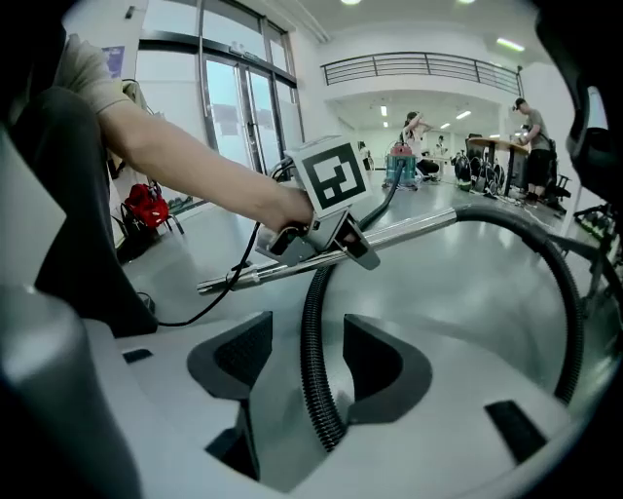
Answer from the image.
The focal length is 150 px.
The 3D distance between the teal vacuum cleaner located at [402, 165] and pixel [274, 238] comes to 1.425 metres.
Checking the teal vacuum cleaner located at [402, 165] against the hose located at [313, 331], the farther from the camera turns out to be the teal vacuum cleaner.
Pixel [369, 208] lies at a distance from the hose located at [313, 331] of about 0.828 metres.
The distance between the camera and pixel [306, 172] comes out to 0.125 metres.
The scene depth at pixel [369, 208] is 0.868 metres.
A string stretched from pixel [293, 200] to pixel [179, 208] would measure 2.272 metres.
